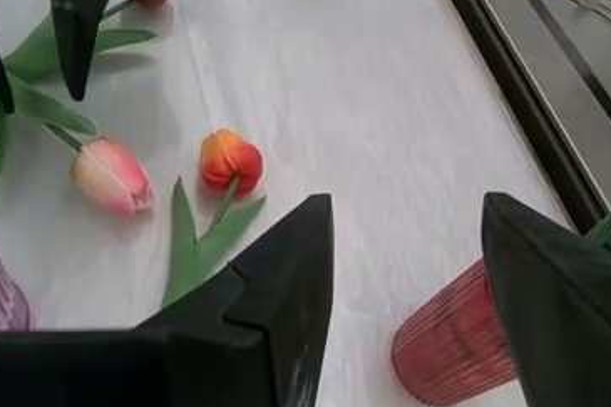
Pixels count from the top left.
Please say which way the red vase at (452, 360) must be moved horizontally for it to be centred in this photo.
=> Left
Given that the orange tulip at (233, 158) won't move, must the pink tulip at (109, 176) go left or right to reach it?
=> Right
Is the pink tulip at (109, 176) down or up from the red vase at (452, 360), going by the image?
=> Up
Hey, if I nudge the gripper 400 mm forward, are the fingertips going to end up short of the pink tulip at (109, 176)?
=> No
